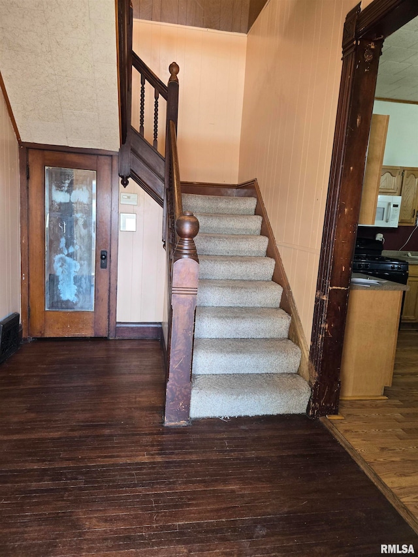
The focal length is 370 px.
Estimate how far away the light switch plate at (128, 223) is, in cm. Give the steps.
Opposite edges: (127, 213), (127, 231)
Real size ≈ 20.7 cm
Apparent size = 231 - 213 = 18 px
Distance from the camera = focal length · real size / apparent size = 370 · 20.7 / 18 = 425.5 cm
